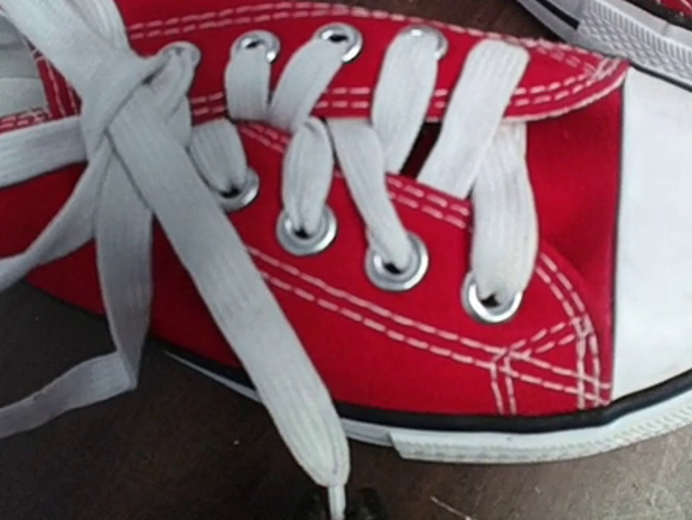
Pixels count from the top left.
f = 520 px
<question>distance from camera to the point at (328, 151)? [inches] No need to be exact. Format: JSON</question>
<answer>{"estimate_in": 3}</answer>
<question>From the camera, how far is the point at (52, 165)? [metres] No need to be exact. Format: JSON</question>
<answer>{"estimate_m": 0.09}</answer>
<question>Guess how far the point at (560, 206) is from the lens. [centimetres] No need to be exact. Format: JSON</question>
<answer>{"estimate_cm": 8}</answer>
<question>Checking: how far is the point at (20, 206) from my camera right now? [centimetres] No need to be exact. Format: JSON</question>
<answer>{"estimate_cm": 9}</answer>
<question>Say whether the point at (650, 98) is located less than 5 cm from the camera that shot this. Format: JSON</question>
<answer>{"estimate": false}</answer>
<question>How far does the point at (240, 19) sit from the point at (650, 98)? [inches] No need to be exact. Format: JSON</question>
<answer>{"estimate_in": 3}</answer>
